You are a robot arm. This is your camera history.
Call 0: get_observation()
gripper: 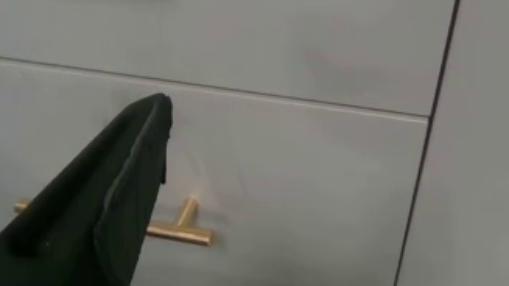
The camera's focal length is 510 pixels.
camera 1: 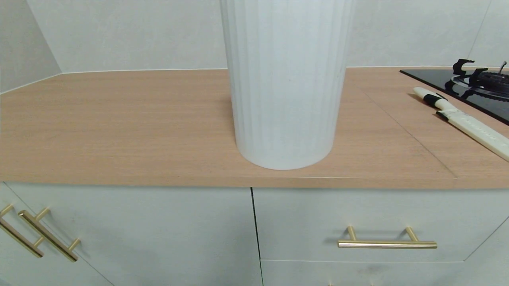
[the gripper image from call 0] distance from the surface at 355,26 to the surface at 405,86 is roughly 1.7 inches
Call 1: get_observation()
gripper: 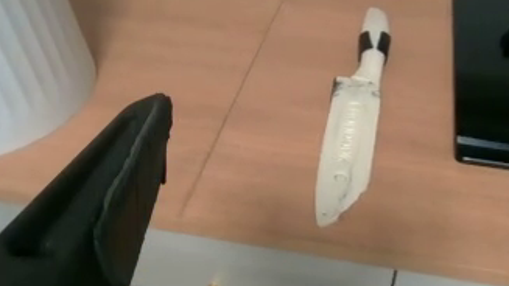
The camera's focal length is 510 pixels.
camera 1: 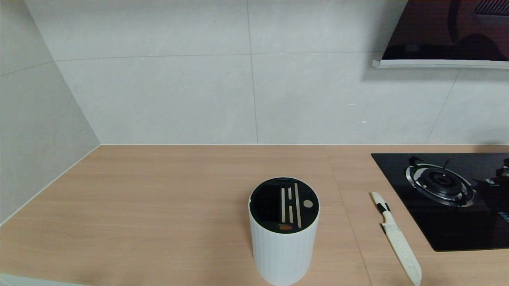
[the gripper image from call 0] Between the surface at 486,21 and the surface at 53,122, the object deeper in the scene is the surface at 53,122.
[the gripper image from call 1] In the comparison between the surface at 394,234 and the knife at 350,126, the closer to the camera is the surface at 394,234.
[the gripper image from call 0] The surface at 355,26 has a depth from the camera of 8.8 inches.
